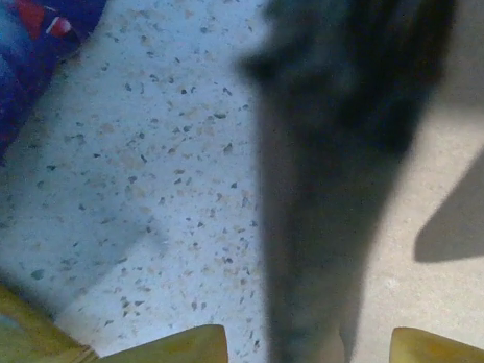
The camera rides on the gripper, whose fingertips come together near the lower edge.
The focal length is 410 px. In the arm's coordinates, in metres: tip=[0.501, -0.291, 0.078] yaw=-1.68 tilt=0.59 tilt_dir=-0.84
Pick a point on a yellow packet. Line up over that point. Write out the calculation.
Yellow packet: at (18, 346)
Spot straight below the gripper: (242, 286)
Offset right in the image ~ -0.067 m
Offset up in the image ~ -0.008 m
Image right, in the arm's axes = (cos(yaw), sin(yaw)) = (cos(-1.68), sin(-1.68)) = (-0.109, -0.994)
Image up, in the arm's axes = (-sin(yaw), cos(yaw)) = (0.994, -0.109)
Move = offset right * image right + offset up * image up = -0.067 * (-0.109, -0.994) + (-0.008) * (0.994, -0.109) = (-0.001, 0.067) m
Target = tip + move = (0.501, -0.291) + (-0.001, 0.067) = (0.500, -0.224) m
Distance to move = sqrt((-0.001)**2 + 0.067**2) = 0.067 m
Lined up to begin with (within 0.02 m)? 0.067 >= 0.02, so no
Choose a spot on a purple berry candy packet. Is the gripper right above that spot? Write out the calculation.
Purple berry candy packet: at (37, 1)
Spot straight below the gripper: (242, 286)
Offset right in the image ~ -0.060 m
Offset up in the image ~ 0.086 m
Image right, in the arm's axes = (cos(yaw), sin(yaw)) = (cos(-1.68), sin(-1.68)) = (-0.109, -0.994)
Image up, in the arm's axes = (-sin(yaw), cos(yaw)) = (0.994, -0.109)
Move = offset right * image right + offset up * image up = -0.060 * (-0.109, -0.994) + 0.086 * (0.994, -0.109) = (0.092, 0.050) m
Target = tip + move = (0.501, -0.291) + (0.092, 0.050) = (0.593, -0.241) m
Distance to move = sqrt(0.092**2 + 0.050**2) = 0.105 m
Lined up (within 0.02 m)? 0.105 >= 0.02, so no
